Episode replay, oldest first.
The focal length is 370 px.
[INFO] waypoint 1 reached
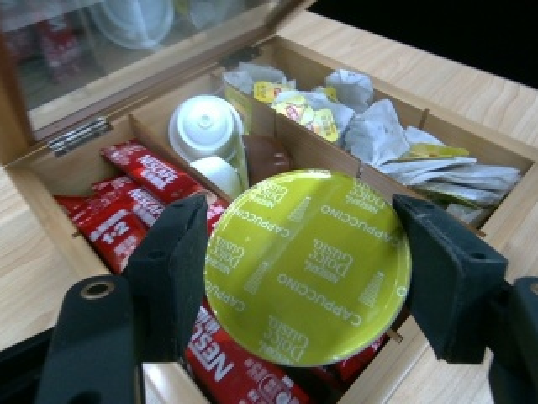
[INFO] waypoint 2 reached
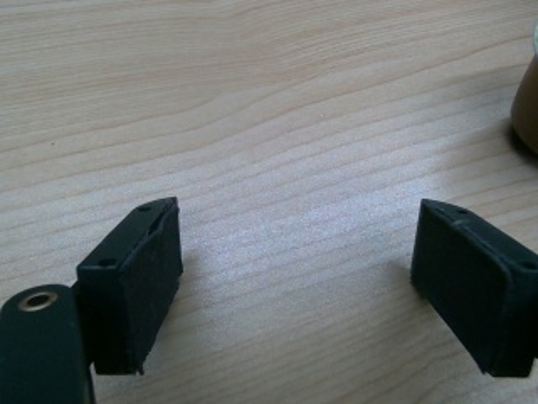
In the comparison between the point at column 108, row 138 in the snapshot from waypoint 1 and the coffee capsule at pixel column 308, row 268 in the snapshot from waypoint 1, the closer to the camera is the coffee capsule at pixel column 308, row 268 in the snapshot from waypoint 1.
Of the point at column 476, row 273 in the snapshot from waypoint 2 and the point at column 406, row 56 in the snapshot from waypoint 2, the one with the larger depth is the point at column 406, row 56 in the snapshot from waypoint 2.
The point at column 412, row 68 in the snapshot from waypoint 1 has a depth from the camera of 0.410m.
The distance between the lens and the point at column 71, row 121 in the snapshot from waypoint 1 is 0.222m.
